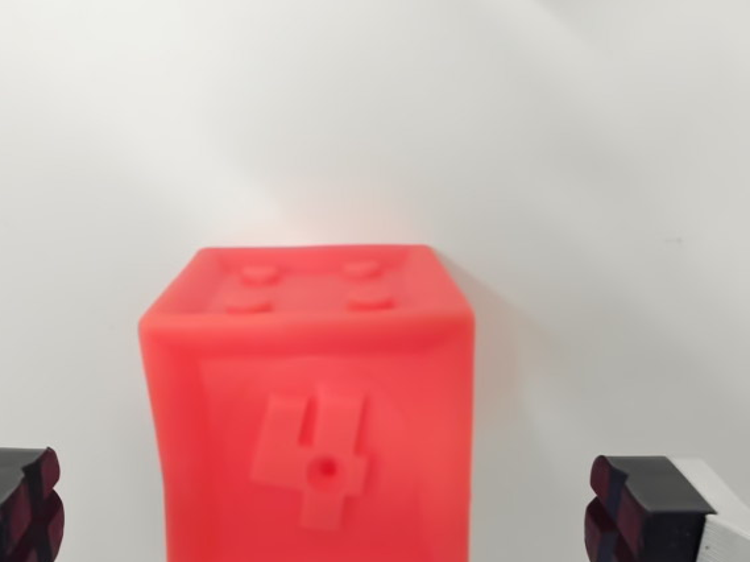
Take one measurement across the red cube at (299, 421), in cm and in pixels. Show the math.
Physical size ≈ 5.3 cm
Endpoints: (155, 425), (470, 417)
Size in pixels = sqrt((470 - 155)^2 + (425 - 417)^2) = 315 px
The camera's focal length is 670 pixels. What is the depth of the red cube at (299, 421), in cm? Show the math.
Depth = focal length * physical size / size in pixels = 670 * 5.3 / 315 = 11.3 cm
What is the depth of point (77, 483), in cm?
17.2
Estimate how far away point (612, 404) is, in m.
0.17
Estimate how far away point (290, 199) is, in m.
0.15
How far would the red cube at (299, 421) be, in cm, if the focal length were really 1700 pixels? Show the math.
Depth = focal length * physical size / size in pixels = 1700 * 5.3 / 315 = 28.6 cm
